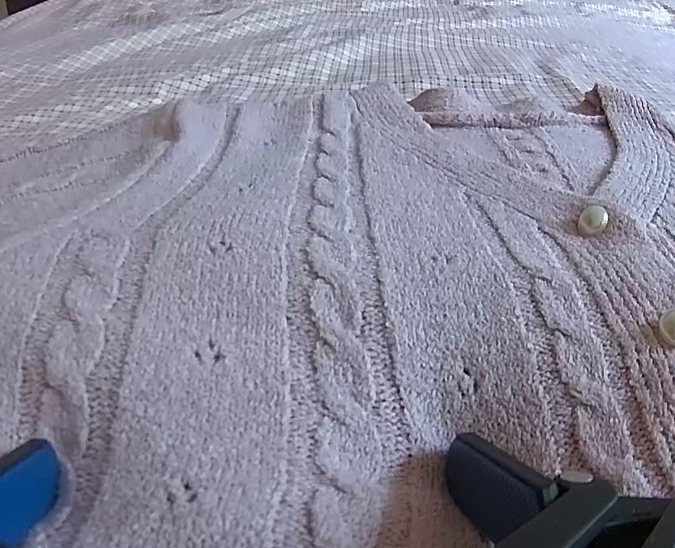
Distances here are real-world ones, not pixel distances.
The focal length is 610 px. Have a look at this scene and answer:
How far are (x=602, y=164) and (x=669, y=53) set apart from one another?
47.4 centimetres

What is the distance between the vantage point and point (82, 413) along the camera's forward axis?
145 mm

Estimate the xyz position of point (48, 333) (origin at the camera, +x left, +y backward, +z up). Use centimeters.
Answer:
(8.5, -16.4, -1.7)

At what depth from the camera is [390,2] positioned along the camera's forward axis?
79.0 cm

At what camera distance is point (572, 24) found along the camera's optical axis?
27.40 inches

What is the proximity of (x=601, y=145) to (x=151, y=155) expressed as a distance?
24.0 centimetres

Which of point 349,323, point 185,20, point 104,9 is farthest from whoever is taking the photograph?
point 104,9

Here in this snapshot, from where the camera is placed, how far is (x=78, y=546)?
0.12 meters

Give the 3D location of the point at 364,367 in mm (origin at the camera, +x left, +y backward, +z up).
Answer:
(-8, -165, -26)

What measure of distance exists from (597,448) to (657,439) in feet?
0.06

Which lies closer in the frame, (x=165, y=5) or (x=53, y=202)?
(x=53, y=202)

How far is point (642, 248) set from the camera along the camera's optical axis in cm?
20.0

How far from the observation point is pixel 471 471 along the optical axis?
0.12m

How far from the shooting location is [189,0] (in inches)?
38.40

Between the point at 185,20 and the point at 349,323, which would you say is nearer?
the point at 349,323

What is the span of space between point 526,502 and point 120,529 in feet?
0.29

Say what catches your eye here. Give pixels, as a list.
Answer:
- lilac cable-knit cardigan (243,254)

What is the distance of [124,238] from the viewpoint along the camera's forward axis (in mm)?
213
